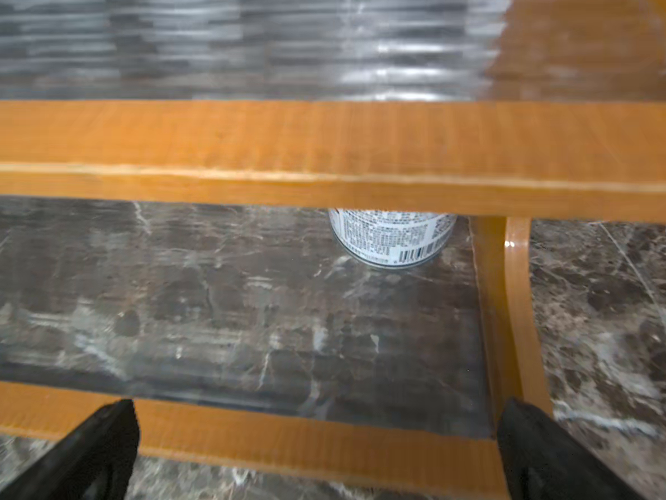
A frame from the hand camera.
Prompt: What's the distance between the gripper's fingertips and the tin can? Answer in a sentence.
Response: The straight-line distance between the gripper tips and the tin can is 0.100 meters.

